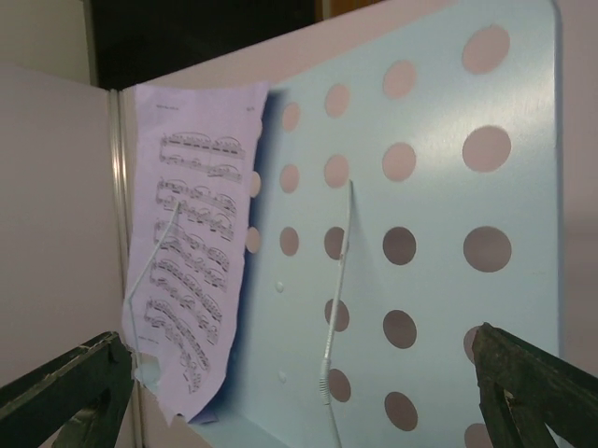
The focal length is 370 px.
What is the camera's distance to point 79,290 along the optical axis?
2.776ft

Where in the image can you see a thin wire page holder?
(339, 280)

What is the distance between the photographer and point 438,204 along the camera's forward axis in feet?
0.555

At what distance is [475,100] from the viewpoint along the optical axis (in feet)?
0.516

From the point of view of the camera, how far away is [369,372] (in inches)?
7.86

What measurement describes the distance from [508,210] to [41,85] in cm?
93.0

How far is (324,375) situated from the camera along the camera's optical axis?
218mm

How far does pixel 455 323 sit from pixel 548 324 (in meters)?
0.037

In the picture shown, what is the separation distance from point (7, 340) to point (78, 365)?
0.863 meters

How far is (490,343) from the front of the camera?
0.284 feet

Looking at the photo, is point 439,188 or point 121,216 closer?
point 439,188

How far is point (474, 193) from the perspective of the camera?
15.7cm

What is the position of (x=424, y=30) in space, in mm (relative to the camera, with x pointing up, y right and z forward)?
(94, 60, 174)

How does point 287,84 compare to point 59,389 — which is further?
point 287,84

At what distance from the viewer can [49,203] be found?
30.99 inches

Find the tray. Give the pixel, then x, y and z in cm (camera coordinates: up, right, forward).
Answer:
(430,187), at (1.8, 6.1, 17.2)

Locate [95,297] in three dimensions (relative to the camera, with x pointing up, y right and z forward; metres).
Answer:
(-0.174, -0.496, 0.879)

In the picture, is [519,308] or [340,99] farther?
[340,99]

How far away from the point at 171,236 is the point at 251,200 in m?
0.147
